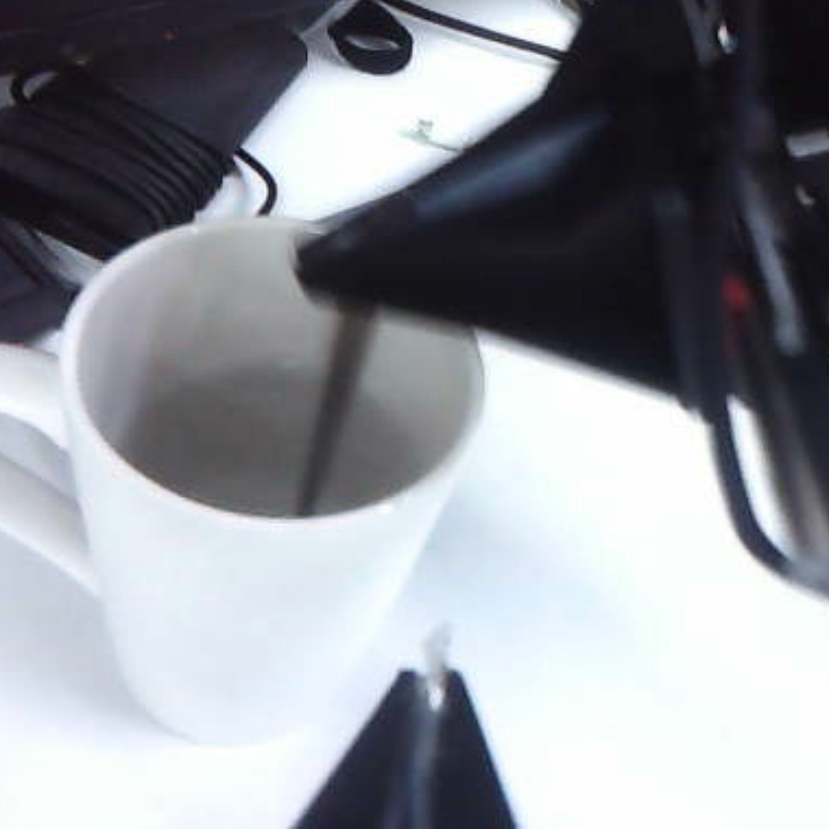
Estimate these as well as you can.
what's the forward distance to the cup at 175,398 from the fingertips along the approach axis 12.5 centimetres
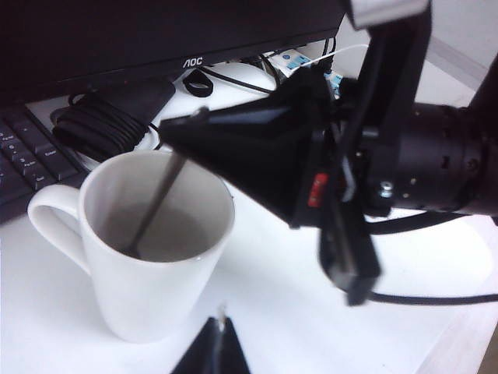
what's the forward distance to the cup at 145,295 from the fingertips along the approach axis 7.6 centimetres
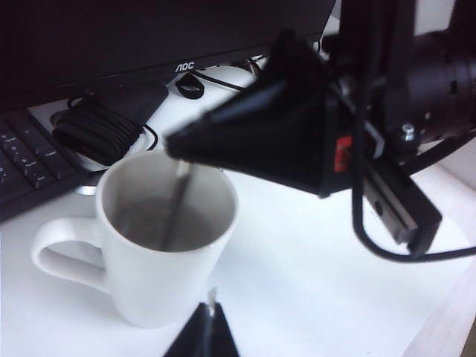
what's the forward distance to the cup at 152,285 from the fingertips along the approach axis 8.0 centimetres
